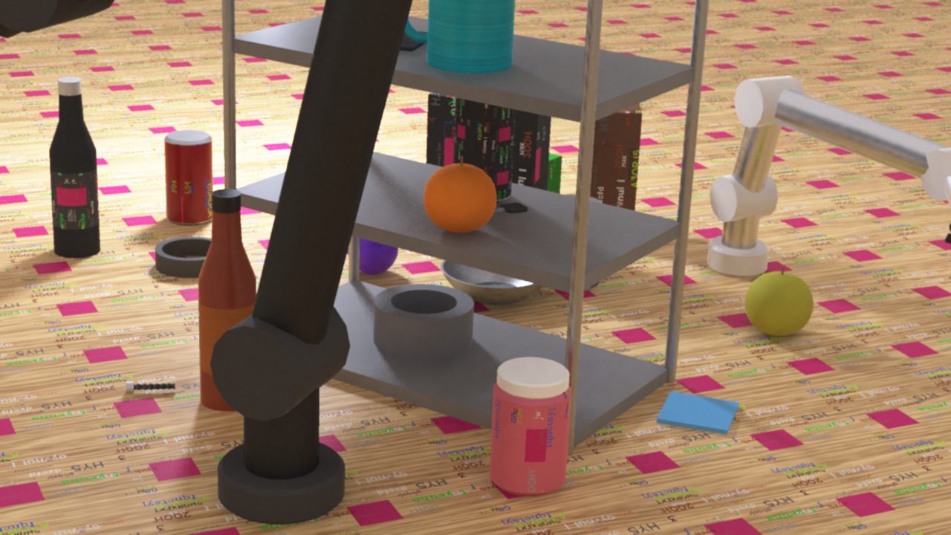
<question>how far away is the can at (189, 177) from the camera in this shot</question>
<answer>The camera is 2.27 m from the can at (189, 177).</answer>
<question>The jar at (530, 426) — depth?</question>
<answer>Its depth is about 1.55 m.</answer>
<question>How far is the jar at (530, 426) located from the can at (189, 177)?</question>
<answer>Roughly 0.88 m in a straight line.</answer>
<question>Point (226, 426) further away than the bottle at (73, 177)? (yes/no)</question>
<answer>No.</answer>
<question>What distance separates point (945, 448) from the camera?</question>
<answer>It's 1.72 m away.</answer>
